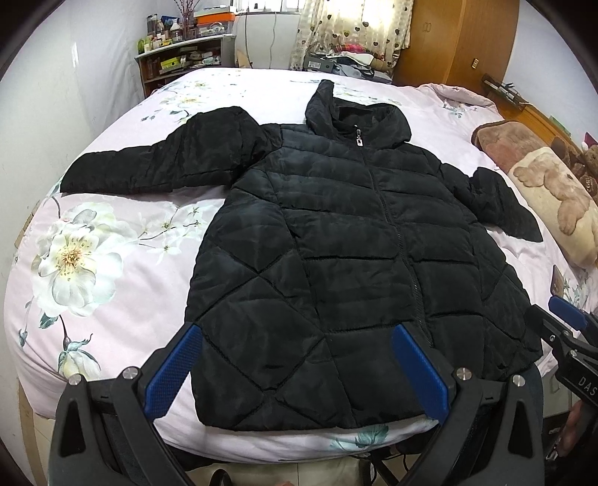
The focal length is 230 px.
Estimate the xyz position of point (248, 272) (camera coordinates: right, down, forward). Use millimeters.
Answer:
(-43, 15, 213)

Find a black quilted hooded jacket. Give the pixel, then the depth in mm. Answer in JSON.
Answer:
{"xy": [336, 232], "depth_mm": 267}

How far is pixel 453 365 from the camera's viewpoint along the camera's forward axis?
18.0 centimetres

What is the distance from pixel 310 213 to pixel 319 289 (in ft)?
0.334

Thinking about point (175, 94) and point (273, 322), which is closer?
point (273, 322)

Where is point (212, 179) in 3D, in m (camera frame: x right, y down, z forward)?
(-0.114, -0.106, 0.293)

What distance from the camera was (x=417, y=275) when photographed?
24.0 cm

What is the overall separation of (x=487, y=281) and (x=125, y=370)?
1.260ft

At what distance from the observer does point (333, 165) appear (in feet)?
1.113

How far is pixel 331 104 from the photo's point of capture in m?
0.451

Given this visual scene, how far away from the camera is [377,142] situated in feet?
1.395

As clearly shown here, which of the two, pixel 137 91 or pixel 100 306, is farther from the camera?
pixel 137 91

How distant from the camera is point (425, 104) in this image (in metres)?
0.834

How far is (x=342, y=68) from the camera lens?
4.095 feet

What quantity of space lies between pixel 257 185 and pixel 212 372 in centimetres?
22.1

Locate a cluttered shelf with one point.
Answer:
(179,60)

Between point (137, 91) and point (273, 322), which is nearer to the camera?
point (273, 322)

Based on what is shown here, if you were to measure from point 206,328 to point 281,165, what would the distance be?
9.65 inches

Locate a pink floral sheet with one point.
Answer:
(93, 262)

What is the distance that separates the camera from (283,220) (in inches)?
10.16
